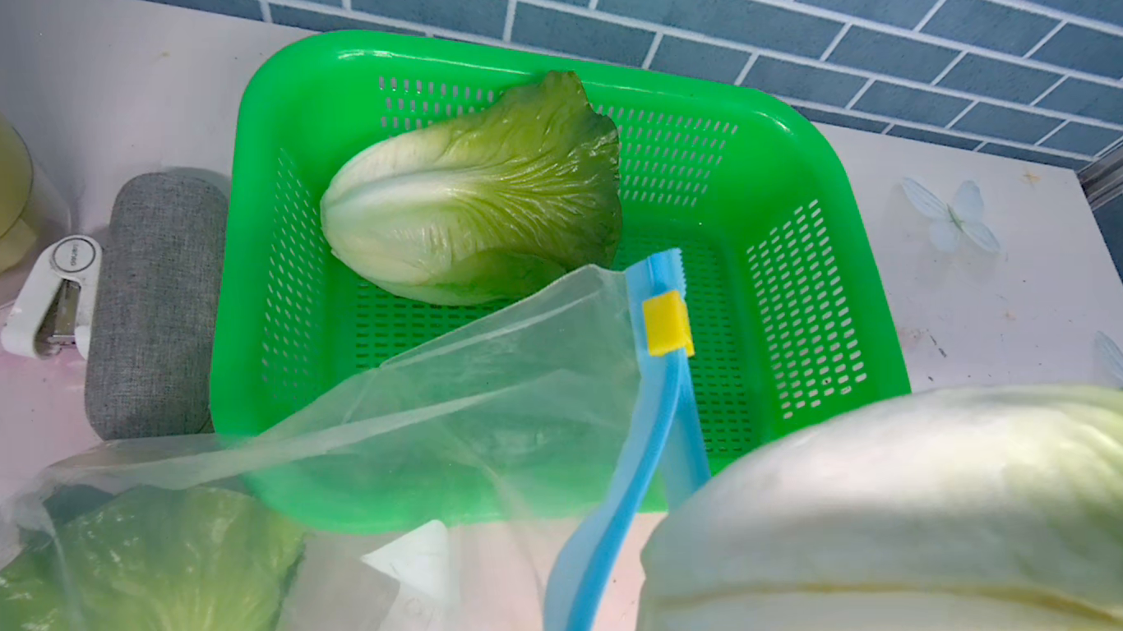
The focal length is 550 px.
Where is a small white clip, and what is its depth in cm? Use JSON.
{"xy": [53, 295], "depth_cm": 30.2}
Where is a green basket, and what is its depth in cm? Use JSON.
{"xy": [780, 140], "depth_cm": 37.5}
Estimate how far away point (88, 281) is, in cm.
30.4
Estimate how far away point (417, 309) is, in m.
0.369
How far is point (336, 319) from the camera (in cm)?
34.9
